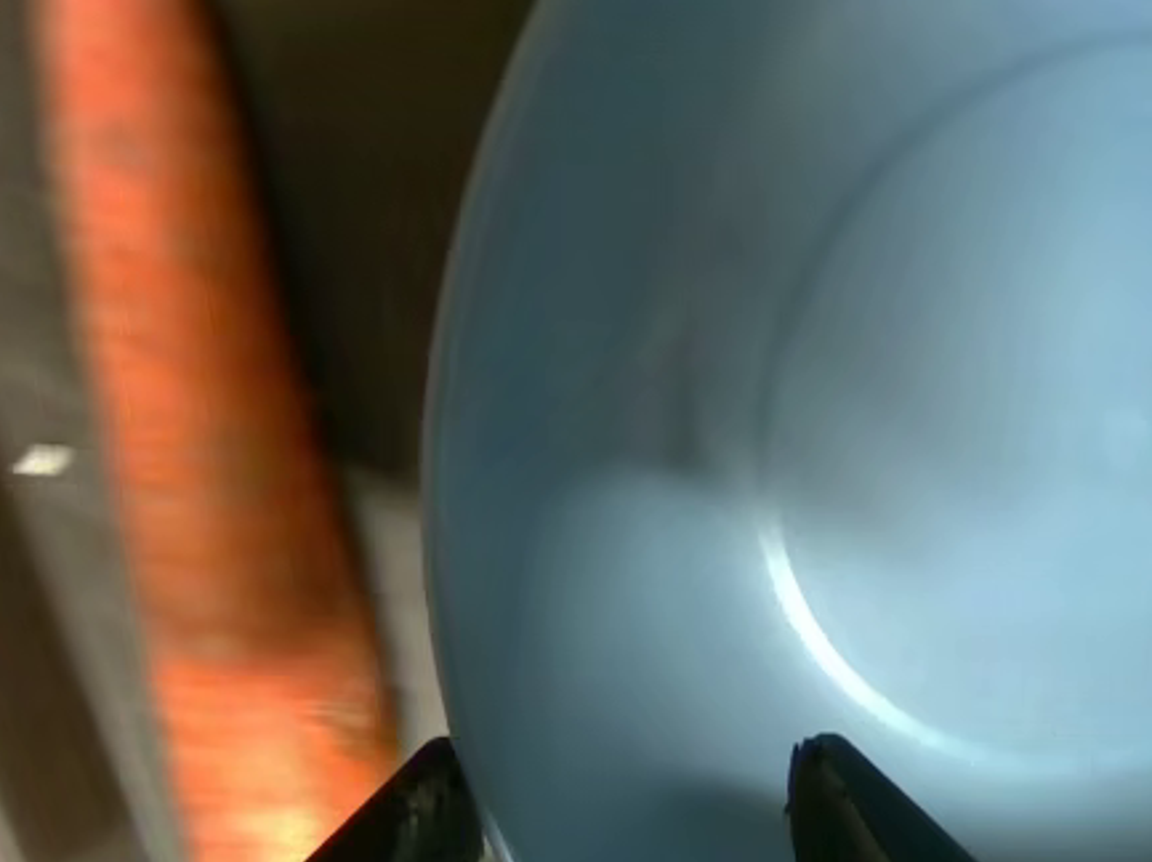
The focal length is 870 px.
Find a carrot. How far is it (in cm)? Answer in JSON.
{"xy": [248, 594], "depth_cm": 10.1}
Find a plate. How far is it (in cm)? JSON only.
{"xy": [964, 286], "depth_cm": 11.6}
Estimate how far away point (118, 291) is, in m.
0.098
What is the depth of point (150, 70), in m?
0.095
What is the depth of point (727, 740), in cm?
12.4
